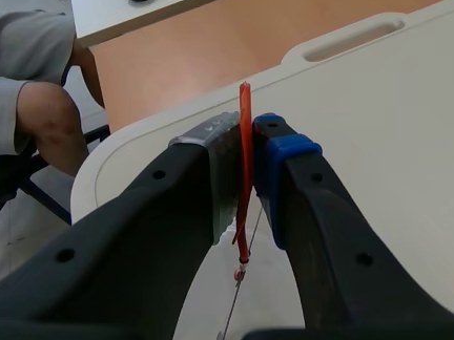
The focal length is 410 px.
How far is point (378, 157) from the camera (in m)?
0.307
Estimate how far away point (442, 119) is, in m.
0.322
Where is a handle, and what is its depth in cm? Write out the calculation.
Location: (348, 38)
Edge pixels: (282, 62), (406, 15)
Span in pixels = sqrt((406 - 282)^2 + (62 - 15)^2) = 133 px
Physical span: about 12.9 cm
Depth = focal length * physical span / span in pixels = 410 * 12.9 / 133 = 39.8 cm
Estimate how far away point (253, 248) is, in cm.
27.6
